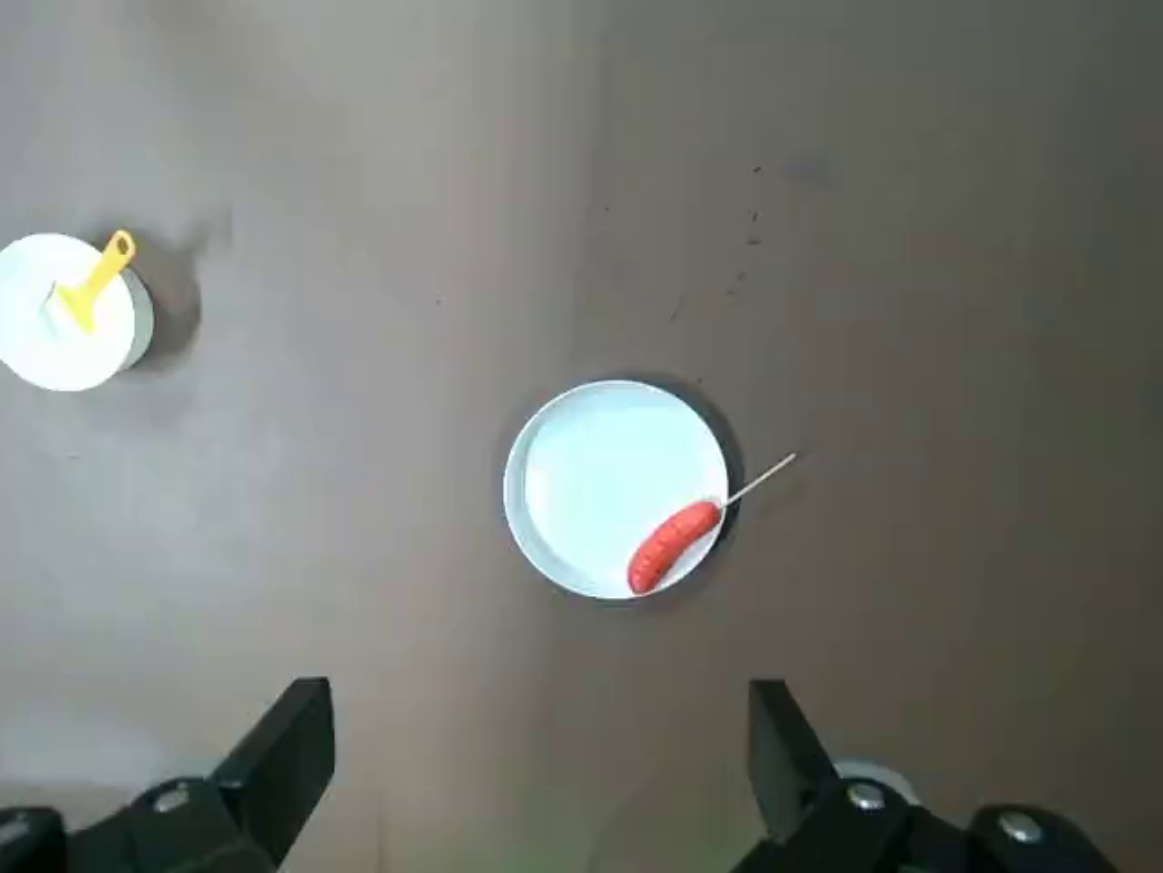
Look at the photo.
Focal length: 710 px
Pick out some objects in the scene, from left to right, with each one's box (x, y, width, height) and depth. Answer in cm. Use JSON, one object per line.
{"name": "white bowl", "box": [0, 233, 154, 158], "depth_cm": 56.2}
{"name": "yellow brush", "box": [47, 229, 89, 106], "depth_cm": 55.2}
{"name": "white plate", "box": [503, 380, 226, 220], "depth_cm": 58.8}
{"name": "red sausage on stick", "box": [627, 453, 171, 142], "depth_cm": 57.2}

